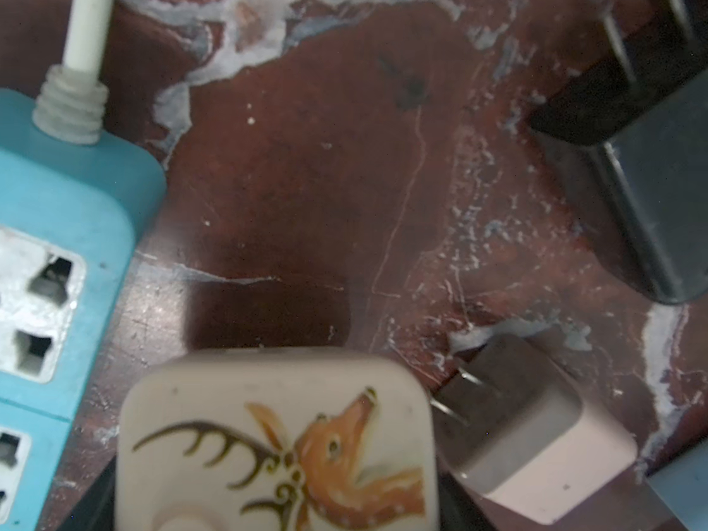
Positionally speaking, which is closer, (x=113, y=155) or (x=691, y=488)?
(x=113, y=155)

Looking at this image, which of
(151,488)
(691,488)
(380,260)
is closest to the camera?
(151,488)

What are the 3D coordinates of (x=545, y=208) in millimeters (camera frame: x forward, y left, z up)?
(135, -53, 16)

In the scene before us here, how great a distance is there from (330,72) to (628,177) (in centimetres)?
6.8

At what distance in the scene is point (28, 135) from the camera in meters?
0.074

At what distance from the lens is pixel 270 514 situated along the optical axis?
0.070 m

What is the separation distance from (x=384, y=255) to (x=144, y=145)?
7.3 cm

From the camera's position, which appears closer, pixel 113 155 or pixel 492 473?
pixel 113 155

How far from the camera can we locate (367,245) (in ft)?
0.417

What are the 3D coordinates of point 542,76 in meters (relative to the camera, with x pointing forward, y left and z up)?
(0.117, -0.046, 0.045)

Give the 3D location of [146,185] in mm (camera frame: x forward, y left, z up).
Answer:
(89, 47, 17)

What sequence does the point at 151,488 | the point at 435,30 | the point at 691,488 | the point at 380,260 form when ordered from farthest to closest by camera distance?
the point at 691,488 → the point at 380,260 → the point at 435,30 → the point at 151,488

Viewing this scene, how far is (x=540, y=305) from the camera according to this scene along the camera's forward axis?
151 millimetres

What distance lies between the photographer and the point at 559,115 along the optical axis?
0.112 m

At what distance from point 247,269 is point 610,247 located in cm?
9.7

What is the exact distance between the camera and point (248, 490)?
0.229 ft

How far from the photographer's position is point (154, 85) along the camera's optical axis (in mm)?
94

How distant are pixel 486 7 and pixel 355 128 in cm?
4.0

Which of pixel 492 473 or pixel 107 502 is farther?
pixel 492 473

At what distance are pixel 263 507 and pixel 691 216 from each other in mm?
108

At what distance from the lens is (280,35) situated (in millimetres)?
96

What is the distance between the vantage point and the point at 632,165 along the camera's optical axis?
10.2 cm

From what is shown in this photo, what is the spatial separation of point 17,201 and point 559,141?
11.7 cm
